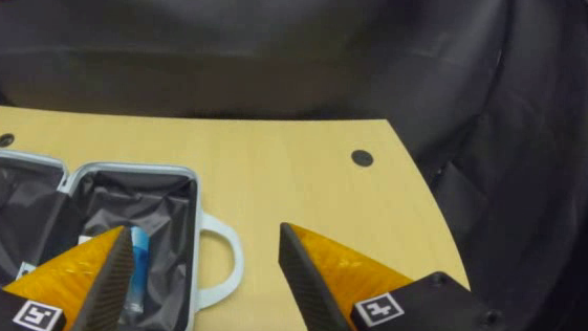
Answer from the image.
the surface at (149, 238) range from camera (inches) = 19.5
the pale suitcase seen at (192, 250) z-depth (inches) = 17.9
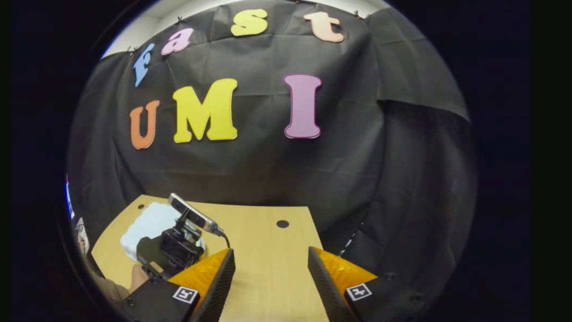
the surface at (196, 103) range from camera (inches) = 28.1
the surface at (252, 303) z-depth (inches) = 13.3
